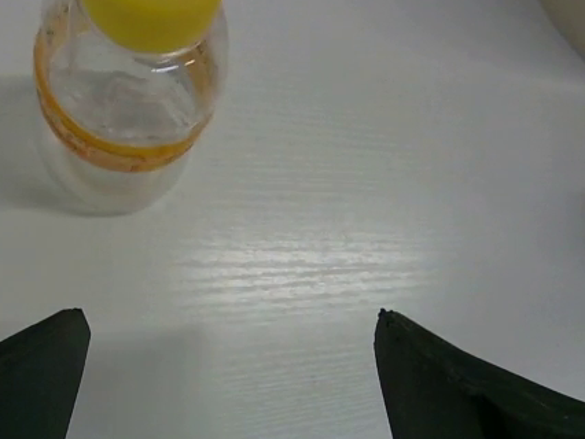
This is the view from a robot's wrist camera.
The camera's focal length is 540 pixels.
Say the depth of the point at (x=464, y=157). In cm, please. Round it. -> 31 cm
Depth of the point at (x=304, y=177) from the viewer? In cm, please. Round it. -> 27 cm
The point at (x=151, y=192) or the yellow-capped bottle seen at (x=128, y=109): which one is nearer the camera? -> The yellow-capped bottle seen at (x=128, y=109)
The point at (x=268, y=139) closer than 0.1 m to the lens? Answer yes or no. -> No
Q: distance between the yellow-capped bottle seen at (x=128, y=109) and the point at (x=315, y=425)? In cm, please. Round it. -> 18 cm
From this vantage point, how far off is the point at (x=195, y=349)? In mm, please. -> 237 mm
